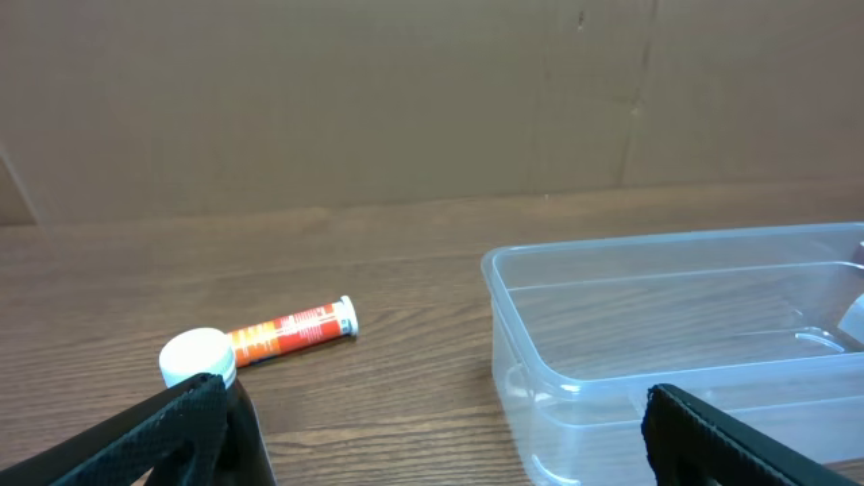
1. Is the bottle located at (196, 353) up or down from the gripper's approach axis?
down
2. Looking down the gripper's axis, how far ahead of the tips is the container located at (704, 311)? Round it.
23 cm
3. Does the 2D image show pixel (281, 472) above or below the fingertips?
below
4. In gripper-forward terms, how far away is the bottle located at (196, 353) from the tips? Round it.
8 cm
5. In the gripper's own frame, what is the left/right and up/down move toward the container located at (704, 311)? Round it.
22 cm right, 13 cm down
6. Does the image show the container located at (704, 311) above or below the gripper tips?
above
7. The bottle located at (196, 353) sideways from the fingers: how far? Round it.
11 cm left
